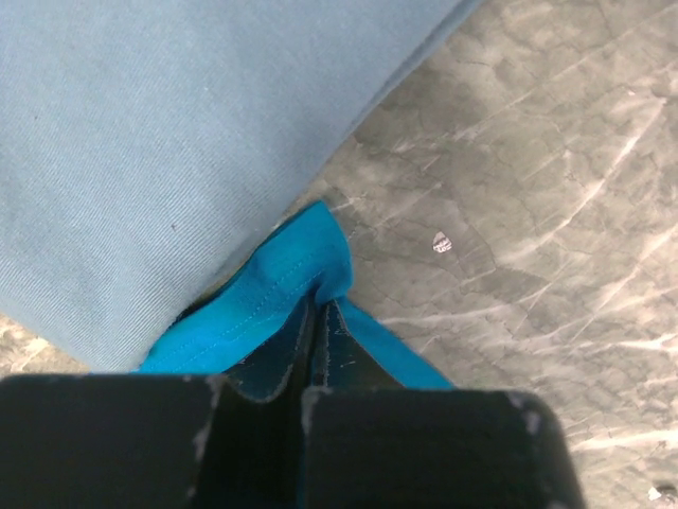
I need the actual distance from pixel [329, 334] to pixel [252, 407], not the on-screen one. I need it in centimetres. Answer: 6.4
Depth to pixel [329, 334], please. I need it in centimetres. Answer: 10.6
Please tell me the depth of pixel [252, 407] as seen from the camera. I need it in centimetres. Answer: 4.2
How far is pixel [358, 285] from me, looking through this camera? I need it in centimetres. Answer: 14.8
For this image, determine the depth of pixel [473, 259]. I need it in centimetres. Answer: 14.2
